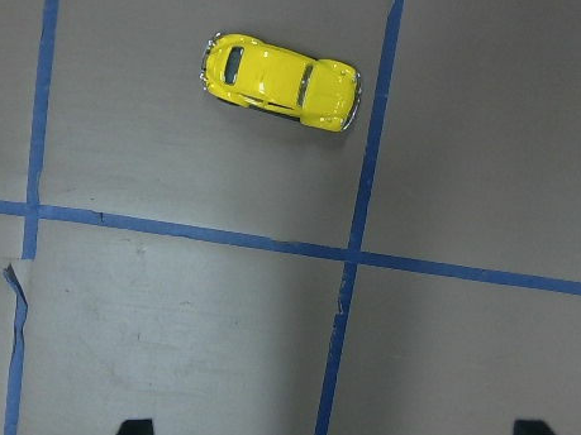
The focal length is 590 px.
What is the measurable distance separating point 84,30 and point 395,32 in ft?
0.731

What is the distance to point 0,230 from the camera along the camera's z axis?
1.422 ft

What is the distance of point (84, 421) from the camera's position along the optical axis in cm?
45.7

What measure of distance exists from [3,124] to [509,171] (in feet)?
1.229

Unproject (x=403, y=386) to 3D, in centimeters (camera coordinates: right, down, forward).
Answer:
(8.9, 13.4, 46.3)

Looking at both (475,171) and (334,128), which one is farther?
(475,171)

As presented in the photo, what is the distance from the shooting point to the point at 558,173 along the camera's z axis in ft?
1.455

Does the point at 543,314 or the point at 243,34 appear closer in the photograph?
the point at 243,34

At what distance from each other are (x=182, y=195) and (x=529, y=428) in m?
0.333

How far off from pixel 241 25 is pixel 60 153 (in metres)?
0.161

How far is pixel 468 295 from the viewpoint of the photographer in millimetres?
454

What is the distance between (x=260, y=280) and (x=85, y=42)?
214 mm

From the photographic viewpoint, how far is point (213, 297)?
44.7 centimetres

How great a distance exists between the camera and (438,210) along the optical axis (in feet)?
1.457

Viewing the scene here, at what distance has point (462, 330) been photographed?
1.504ft

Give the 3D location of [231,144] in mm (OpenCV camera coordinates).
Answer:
(-44, -54, 432)

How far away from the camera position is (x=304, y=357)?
457 millimetres

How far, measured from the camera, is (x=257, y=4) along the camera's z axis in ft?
1.373

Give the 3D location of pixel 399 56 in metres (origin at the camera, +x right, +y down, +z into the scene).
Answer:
(0.079, -0.117, 0.427)

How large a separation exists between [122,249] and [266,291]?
11.3 cm

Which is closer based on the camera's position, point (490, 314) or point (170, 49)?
point (170, 49)
